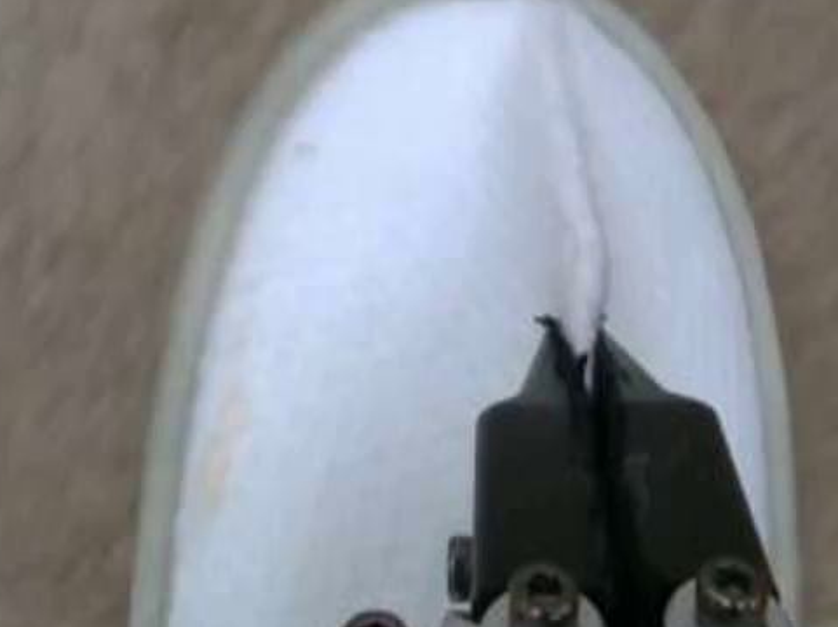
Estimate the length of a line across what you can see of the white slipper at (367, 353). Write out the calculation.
Actual size ≈ 12.7 cm
Edge pixels: (154, 413), (757, 245)
Size in the image = √((757 − 154)² + (413 − 245)²) = 626 px
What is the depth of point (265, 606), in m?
0.145
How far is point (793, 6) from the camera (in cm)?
21.8
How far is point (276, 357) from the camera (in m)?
0.157
